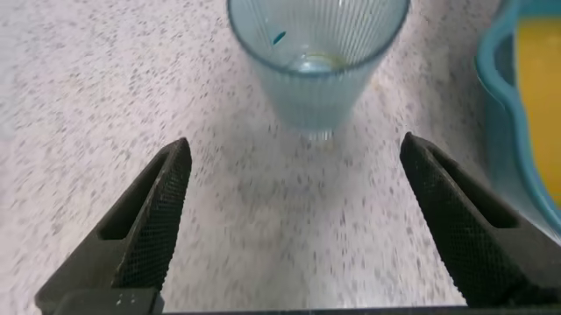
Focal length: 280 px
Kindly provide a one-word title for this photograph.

Cup

How far apart, point to point, are the point at x=317, y=61 and the point at x=233, y=83? Round it. Use a full sentence.

distance from the point at x=317, y=61 to the point at x=233, y=83 is roughly 7 cm

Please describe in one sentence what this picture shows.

Two black gripper fingers are positioned over a speckled light surface, with a translucent, pale blue-green cup standing ahead of them and a blue and yellow object at the right edge.

What's the distance to the point at x=223, y=138 from the camera position? Round it. Use a full sentence.

Looking through the camera, the point at x=223, y=138 is about 24 cm away.

Find the distance between the point at x=317, y=61 and the camera. Round it. Use a full sentence.

The photo places the point at x=317, y=61 at a depth of 23 cm.

The point at x=433, y=77 — depth? Round it. Use a full sentence.

The point at x=433, y=77 is at a depth of 23 cm.

